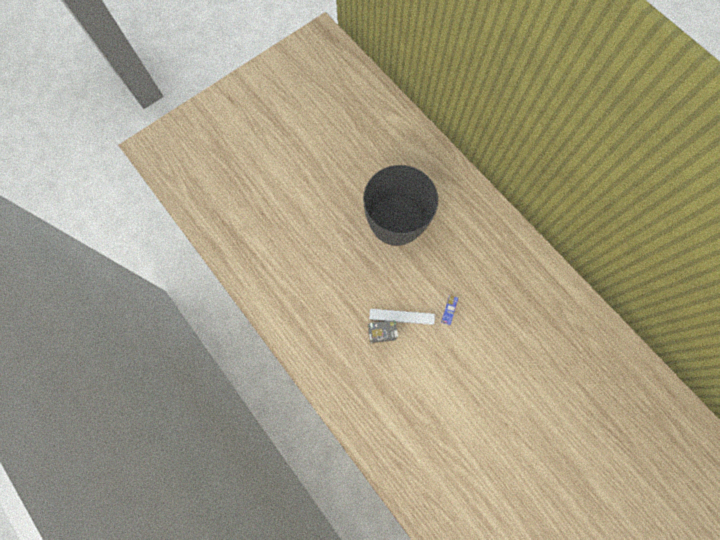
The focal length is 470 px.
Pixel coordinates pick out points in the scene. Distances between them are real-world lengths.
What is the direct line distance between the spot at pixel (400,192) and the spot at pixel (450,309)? 316 mm.
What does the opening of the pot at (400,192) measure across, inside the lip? 163 mm.
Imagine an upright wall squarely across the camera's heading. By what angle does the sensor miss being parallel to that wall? 74°.
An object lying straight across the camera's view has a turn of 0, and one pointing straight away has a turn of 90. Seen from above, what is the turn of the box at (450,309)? 71°.
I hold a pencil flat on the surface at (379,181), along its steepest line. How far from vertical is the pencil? 5°.
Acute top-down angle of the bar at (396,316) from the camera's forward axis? 85°.
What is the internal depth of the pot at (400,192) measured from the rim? 128 mm.
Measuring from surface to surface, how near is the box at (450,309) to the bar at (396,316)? 17 mm.
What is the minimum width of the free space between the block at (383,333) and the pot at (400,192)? 181 mm.
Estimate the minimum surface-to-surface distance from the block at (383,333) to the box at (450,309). 110 mm.
